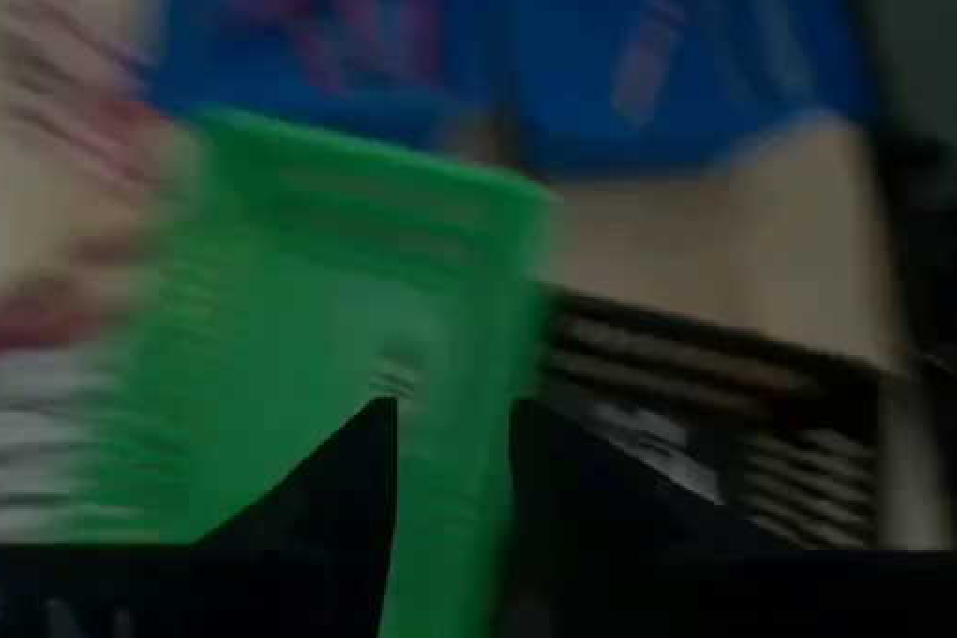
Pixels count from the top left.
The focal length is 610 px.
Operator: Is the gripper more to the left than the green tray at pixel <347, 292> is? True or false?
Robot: False
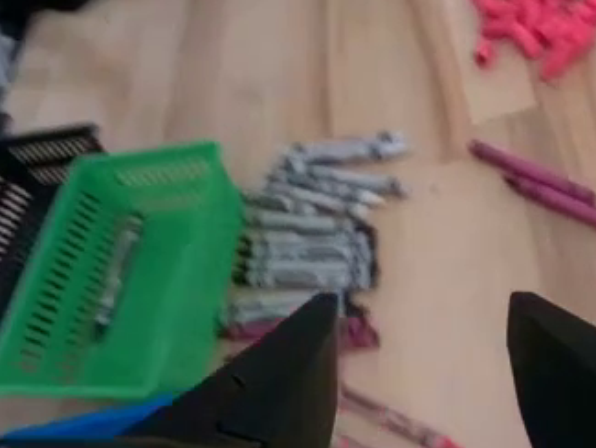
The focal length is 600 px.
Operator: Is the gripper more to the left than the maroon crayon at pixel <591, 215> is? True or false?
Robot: True
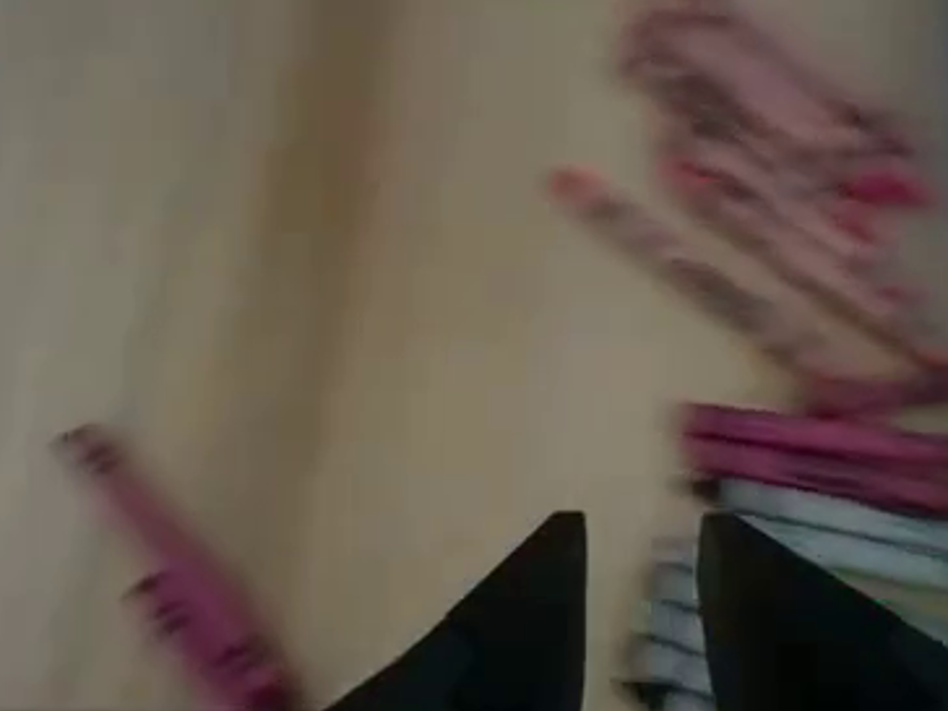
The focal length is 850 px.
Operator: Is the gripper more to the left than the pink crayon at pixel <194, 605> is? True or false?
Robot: False
